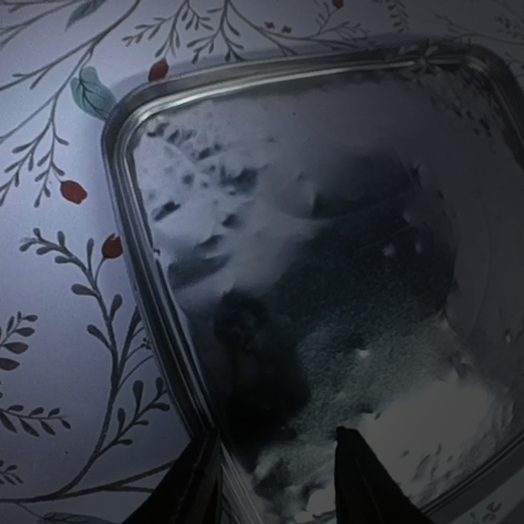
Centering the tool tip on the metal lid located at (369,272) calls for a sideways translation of 3.1 cm right.
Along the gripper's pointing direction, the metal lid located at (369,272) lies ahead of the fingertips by 4.7 cm.
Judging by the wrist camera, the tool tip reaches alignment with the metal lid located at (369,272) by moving up.
